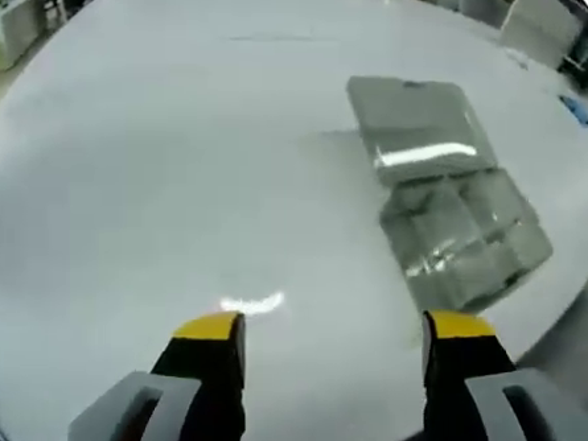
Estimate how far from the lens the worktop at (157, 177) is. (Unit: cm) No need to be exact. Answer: 25 cm
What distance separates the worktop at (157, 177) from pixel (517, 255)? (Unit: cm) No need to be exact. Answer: 35 cm
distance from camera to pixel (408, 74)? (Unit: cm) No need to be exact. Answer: 42 cm
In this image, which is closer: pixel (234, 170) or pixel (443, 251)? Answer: pixel (443, 251)
